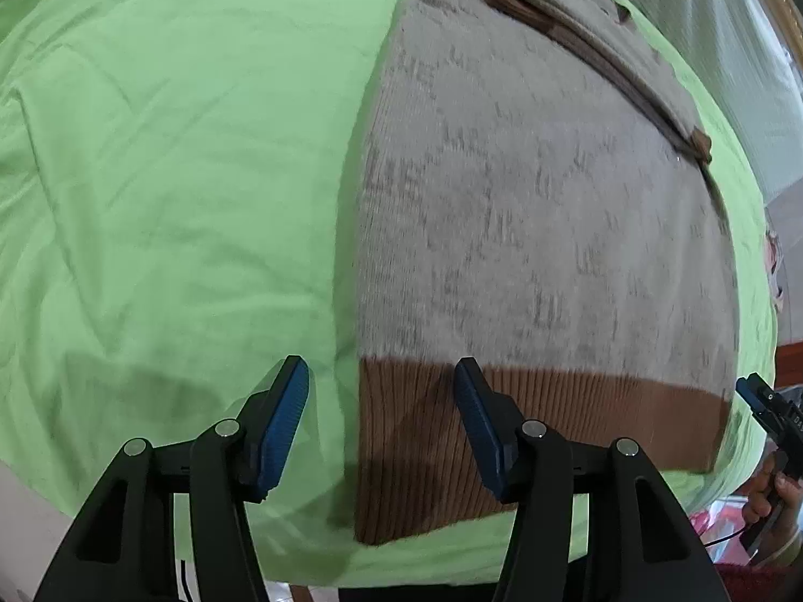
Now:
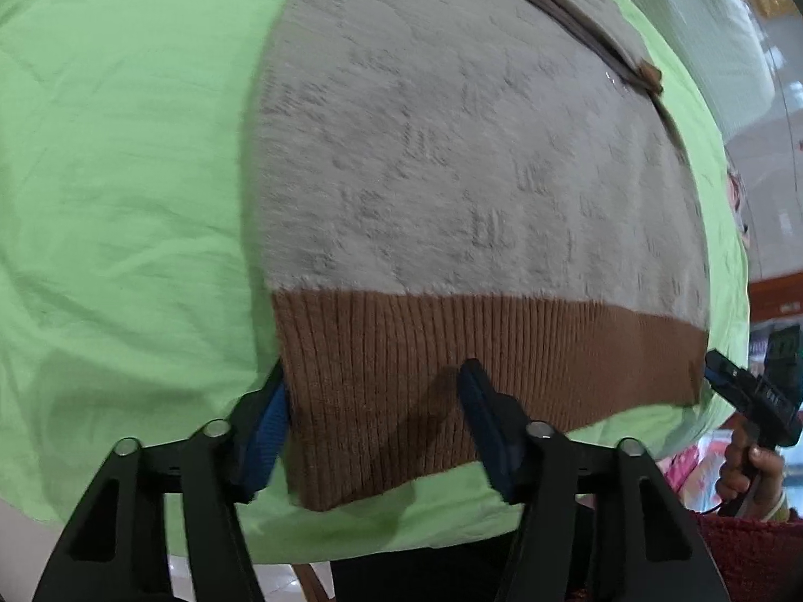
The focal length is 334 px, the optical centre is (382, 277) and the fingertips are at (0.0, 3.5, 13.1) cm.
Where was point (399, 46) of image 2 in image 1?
[485, 125]
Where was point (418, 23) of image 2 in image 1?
[501, 98]
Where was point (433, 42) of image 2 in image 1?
[514, 121]
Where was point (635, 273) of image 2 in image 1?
[669, 348]
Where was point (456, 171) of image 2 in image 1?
[527, 253]
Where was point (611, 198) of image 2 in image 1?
[655, 275]
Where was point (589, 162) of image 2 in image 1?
[639, 241]
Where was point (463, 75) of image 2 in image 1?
[539, 156]
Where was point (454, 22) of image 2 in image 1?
[531, 97]
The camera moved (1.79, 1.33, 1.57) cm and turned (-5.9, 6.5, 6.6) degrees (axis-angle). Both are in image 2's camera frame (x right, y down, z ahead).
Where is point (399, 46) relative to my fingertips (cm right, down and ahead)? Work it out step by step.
Same point in image 1: (485, 125)
Lens distortion: too large to triangulate
Estimated depth ≈ 13.6 cm
Right of the camera ≈ 0.8 cm
Down from the camera ≈ -11.4 cm
From the fingertips = (right, down, depth) - fingertips = (0.8, -11.4, 13.6) - (0.0, 3.5, 13.1) = (0.8, -14.9, 0.5) cm
Between the fingers? no
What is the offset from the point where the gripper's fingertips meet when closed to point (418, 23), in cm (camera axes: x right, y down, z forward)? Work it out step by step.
Same point in image 1: (501, 98)
Lens distortion: too large to triangulate
Estimated depth ≈ 14.5 cm
Right of the camera ≈ 2.0 cm
Down from the camera ≈ -14.1 cm
From the fingertips = (right, down, depth) - fingertips = (2.0, -14.1, 14.5) - (0.0, 3.5, 13.1) = (2.0, -17.6, 1.4) cm
Between the fingers? no
